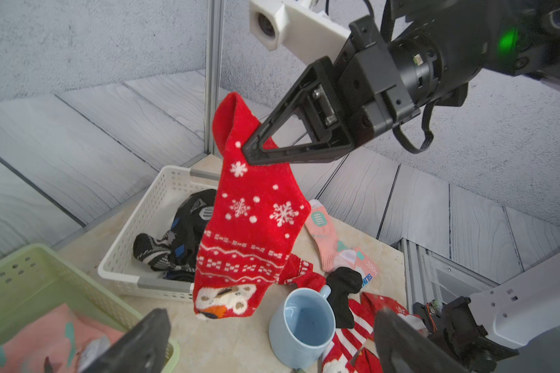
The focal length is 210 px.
Is the red snowflake sock at (249,230) to the gripper's left or to its right?
left
0.05 metres forward along the gripper axis — would that still leave it short of the red snowflake sock at (249,230)?
yes
